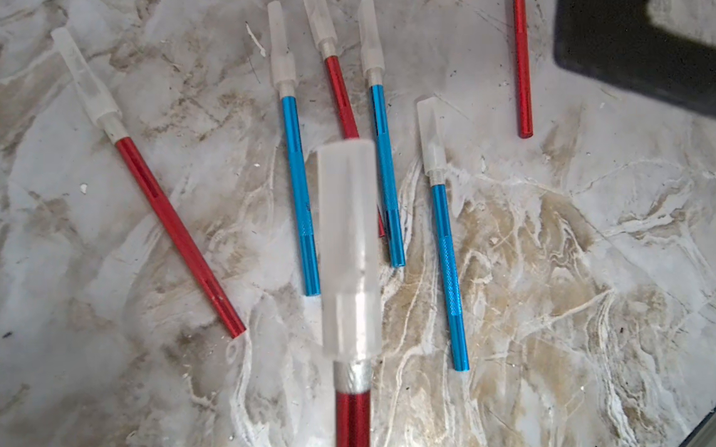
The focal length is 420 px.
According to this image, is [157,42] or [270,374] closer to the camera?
[270,374]

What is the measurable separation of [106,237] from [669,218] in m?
0.357

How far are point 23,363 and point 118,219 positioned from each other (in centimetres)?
6.3

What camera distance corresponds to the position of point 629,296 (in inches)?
11.04

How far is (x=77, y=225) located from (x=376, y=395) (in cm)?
15.2

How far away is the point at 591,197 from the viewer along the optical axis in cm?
29.0

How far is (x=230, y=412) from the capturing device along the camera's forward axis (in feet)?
0.579

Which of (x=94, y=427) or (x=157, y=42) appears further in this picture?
(x=157, y=42)

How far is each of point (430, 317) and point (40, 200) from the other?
0.612 ft

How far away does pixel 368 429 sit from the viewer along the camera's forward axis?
0.284 feet

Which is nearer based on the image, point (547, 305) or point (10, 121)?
point (10, 121)

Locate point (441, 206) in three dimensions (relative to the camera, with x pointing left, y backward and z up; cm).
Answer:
(-4.5, -23.5, 0.7)

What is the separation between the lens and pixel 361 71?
247 mm

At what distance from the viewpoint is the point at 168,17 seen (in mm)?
214

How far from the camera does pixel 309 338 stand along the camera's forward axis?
197 millimetres

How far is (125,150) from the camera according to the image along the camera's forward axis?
182 millimetres

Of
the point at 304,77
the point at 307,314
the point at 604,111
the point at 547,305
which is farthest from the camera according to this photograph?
the point at 604,111

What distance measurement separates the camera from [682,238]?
0.313 metres

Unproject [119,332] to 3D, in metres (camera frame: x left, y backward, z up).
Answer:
(0.100, -0.169, -0.043)

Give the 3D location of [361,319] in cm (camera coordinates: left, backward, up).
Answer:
(0.0, -8.2, -1.8)

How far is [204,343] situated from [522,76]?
0.801 ft

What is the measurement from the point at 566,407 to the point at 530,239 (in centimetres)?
9.4

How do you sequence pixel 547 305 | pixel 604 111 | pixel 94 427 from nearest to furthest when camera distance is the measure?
pixel 94 427 < pixel 547 305 < pixel 604 111
